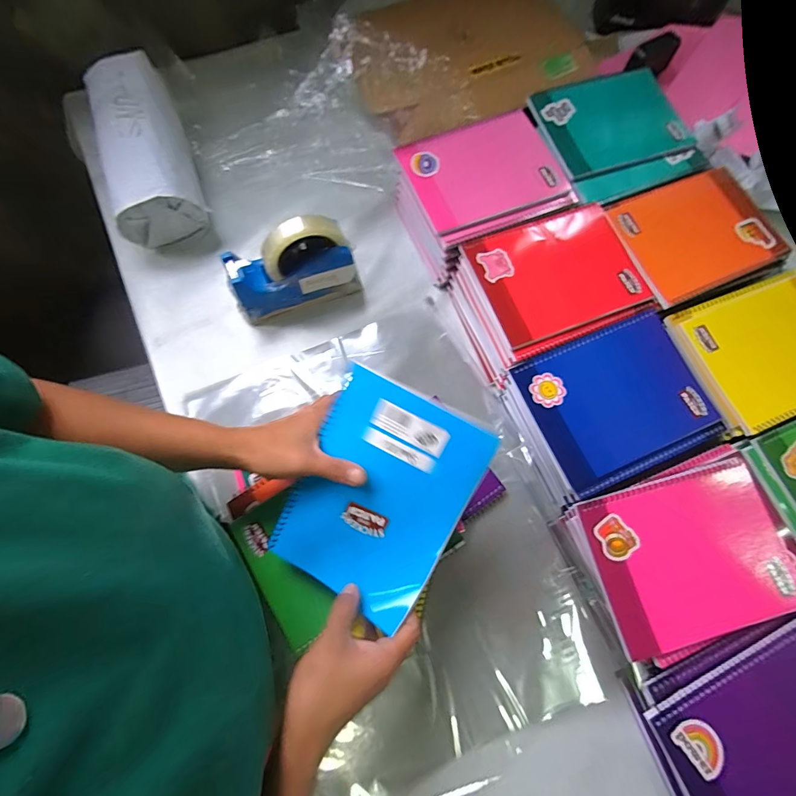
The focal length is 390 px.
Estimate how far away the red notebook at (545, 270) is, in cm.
47.3
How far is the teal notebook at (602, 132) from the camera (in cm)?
54.1
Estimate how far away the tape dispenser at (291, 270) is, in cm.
48.1
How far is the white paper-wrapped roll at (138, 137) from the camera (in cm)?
54.3
